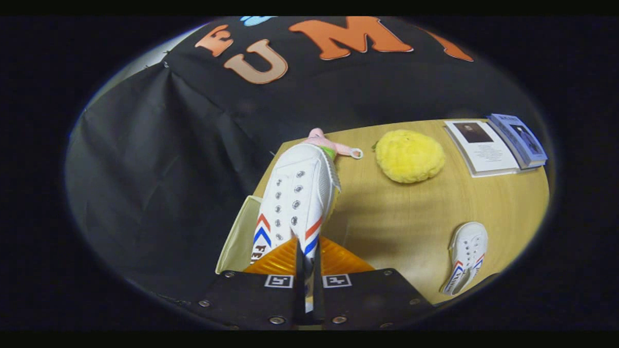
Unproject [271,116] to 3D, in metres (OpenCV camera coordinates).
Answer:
(-0.172, -0.305, 0.718)

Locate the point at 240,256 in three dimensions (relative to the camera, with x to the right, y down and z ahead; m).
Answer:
(-0.149, 0.203, 0.301)

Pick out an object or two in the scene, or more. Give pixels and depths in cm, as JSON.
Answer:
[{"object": "pink toy", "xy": [330, 144], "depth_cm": 46.2}, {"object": "wooden table", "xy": [412, 220], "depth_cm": 28.9}, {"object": "white shoe", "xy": [296, 198], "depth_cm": 13.4}, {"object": "storage box", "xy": [238, 238], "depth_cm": 30.9}]

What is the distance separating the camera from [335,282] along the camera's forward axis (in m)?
0.065

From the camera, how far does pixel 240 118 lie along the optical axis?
775mm

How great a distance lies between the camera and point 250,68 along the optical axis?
0.492 m

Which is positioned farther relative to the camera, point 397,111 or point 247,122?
point 247,122

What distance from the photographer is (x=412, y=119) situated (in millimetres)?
508

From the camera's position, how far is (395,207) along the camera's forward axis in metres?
0.327

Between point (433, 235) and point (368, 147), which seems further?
point (368, 147)

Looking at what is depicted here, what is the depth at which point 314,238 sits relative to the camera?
0.117m

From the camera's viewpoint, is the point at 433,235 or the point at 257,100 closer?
the point at 433,235

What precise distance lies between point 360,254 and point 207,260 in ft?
2.527

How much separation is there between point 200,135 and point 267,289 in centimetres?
86.0

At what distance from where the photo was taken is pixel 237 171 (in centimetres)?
88.2

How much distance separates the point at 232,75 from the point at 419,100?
0.724 meters

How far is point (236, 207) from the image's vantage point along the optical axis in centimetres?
85.8

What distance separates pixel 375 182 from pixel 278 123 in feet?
1.821
